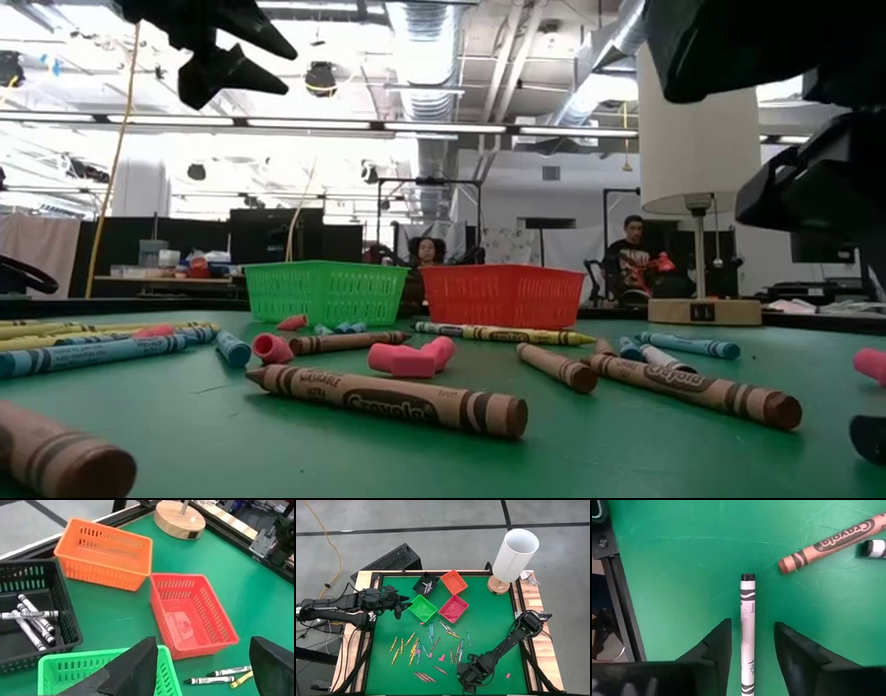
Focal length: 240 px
jaw tip to the black bin at (12,612) distance	13.2 inches
